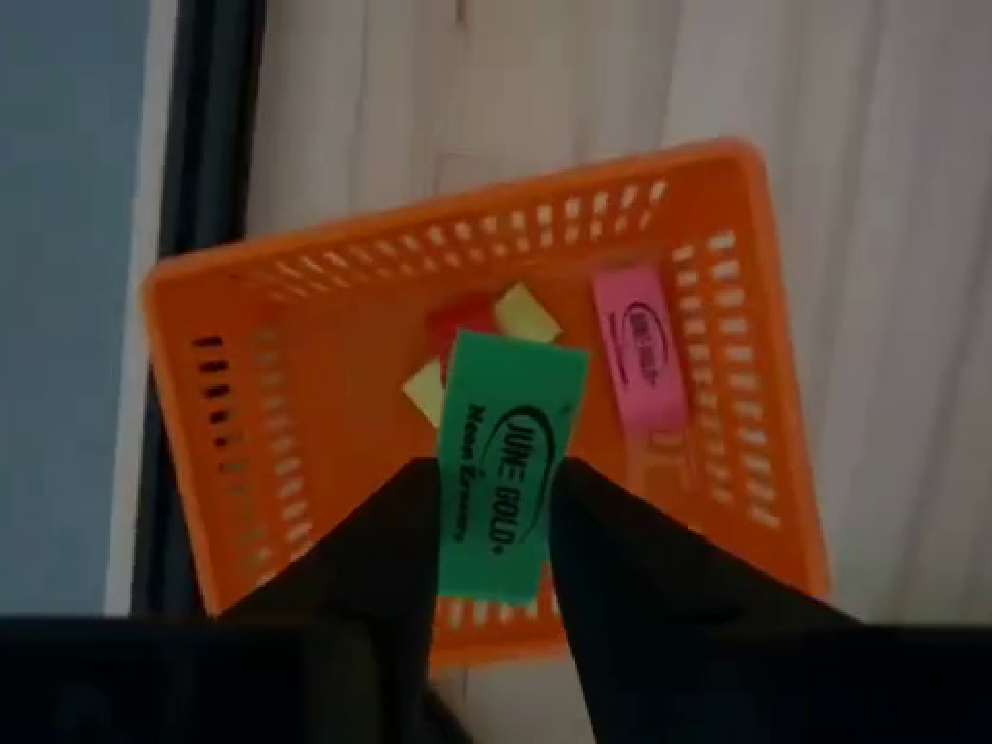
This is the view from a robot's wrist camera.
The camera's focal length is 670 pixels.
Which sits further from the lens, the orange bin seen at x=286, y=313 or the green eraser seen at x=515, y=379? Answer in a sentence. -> Of the two, the green eraser seen at x=515, y=379 and the orange bin seen at x=286, y=313, the farther is the orange bin.
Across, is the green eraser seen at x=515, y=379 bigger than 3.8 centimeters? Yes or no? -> No.
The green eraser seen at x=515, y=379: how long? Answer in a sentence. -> Physically, the green eraser seen at x=515, y=379 is about 4.0 centimeters in length.
